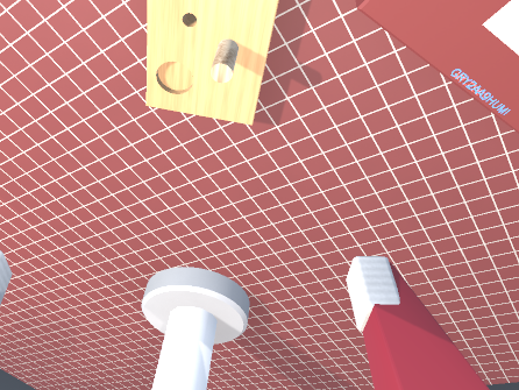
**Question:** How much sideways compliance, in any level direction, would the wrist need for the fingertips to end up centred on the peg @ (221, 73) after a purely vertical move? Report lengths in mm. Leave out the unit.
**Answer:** 12

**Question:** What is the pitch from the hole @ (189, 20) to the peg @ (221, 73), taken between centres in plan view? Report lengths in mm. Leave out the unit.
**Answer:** 23

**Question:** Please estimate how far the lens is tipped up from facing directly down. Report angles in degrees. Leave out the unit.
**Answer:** 46

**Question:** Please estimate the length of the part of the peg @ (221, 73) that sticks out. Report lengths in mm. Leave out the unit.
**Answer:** 23

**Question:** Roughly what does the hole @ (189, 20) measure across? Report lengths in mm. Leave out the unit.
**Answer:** 7

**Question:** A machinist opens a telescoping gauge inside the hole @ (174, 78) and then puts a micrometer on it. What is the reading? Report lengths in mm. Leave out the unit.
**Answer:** 20

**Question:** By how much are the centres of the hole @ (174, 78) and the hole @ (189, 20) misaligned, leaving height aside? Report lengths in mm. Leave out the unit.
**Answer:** 34

